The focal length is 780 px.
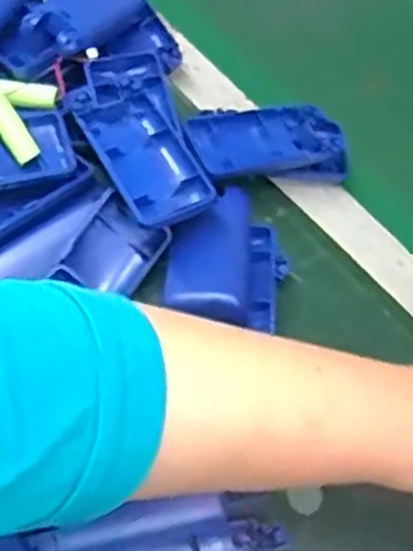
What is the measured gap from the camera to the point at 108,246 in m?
0.427

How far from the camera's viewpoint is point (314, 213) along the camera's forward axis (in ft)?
1.606

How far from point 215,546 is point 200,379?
14.7 cm

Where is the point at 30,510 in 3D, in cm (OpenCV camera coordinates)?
(-5.9, 7.8, 26.4)

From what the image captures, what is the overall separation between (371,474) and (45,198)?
0.732ft

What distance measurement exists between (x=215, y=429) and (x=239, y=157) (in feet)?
0.763

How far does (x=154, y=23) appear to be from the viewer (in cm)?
52.1

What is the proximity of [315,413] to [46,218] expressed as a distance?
0.677 feet

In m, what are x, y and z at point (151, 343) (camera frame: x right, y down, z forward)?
(-0.020, 0.024, 0.277)

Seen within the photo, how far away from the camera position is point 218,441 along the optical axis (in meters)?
0.278

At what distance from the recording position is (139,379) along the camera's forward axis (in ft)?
0.871

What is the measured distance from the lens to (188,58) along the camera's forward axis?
1.727 feet

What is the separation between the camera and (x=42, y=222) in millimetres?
426

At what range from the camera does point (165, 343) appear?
281 millimetres

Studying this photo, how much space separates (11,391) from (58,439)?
22 millimetres

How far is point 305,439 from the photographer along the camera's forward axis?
291mm

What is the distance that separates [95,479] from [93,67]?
0.272 metres

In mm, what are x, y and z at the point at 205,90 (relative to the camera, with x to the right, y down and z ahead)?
(-1, -125, 524)
